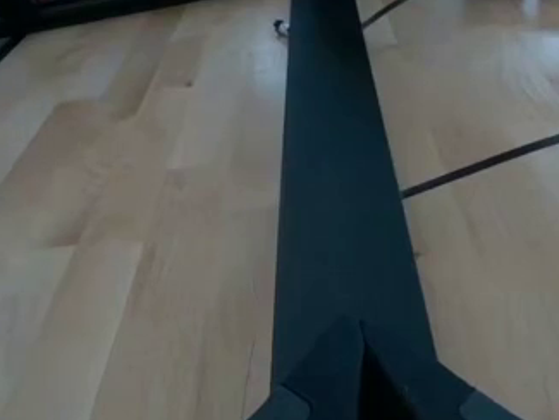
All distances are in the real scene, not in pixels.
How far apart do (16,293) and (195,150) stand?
0.154m

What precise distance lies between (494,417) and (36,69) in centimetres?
65.5

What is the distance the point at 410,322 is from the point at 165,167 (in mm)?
255

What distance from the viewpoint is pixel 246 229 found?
311 millimetres

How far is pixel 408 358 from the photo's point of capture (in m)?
0.082

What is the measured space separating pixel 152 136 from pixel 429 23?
0.268m

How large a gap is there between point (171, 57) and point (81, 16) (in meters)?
0.222

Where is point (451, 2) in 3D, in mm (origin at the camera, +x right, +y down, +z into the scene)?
(165, -198, 538)

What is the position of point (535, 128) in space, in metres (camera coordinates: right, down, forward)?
(0.158, -0.050, 0.340)

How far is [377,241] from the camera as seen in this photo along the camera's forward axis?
0.205 meters

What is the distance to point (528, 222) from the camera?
0.888 feet

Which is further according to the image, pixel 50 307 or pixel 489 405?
pixel 50 307

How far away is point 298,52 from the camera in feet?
1.195

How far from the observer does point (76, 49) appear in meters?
0.656

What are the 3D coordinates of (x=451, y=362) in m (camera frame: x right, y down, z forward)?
(0.067, 0.059, 0.210)

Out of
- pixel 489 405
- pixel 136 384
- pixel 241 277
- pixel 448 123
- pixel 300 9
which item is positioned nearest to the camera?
pixel 489 405

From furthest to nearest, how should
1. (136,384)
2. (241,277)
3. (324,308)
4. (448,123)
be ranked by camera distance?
1. (448,123)
2. (241,277)
3. (136,384)
4. (324,308)

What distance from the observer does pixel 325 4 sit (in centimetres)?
42.5

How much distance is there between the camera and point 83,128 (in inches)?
18.35

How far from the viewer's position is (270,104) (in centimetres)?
43.5

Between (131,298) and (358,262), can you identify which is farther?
(131,298)

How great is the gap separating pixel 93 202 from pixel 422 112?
0.229 m

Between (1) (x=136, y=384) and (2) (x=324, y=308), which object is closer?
(2) (x=324, y=308)
